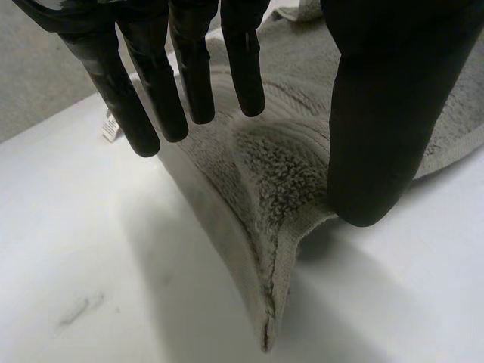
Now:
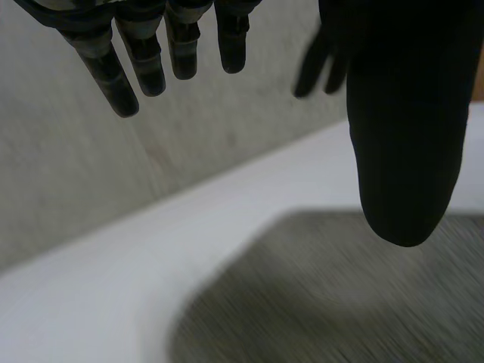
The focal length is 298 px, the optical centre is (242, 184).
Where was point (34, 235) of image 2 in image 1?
[61, 85]
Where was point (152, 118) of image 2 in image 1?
out of view
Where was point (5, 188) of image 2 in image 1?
[22, 33]
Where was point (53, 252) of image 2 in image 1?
[83, 101]
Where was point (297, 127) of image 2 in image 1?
out of view
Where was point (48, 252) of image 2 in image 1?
[77, 102]
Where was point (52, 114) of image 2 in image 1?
out of view
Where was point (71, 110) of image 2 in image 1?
out of view
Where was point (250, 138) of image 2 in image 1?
out of view
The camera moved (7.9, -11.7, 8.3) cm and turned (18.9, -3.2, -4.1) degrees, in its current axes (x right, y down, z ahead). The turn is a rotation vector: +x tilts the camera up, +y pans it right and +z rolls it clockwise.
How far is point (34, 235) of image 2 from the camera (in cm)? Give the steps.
Match in image 1: (61, 85)
Lens distortion: small
Without the rotation = (61, 85) rotated by (-18.9, 3.2, 4.1) degrees = (96, 177)
Shift in x = 96 - 34 = 62 px
Pixels from centre = 96 - 242 = -146 px
Depth = (focal length * move right - pixels from centre * move ahead) / shift = (298 * 7.9 - (-146) * 8.3) / 62 = (2354.2 - (-1211.8)) / 62 = 3566 / 62 = 57.5 cm
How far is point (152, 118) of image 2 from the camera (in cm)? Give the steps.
Match in image 1: out of view, so can't triangulate
Depth by eye: about 63.9 cm
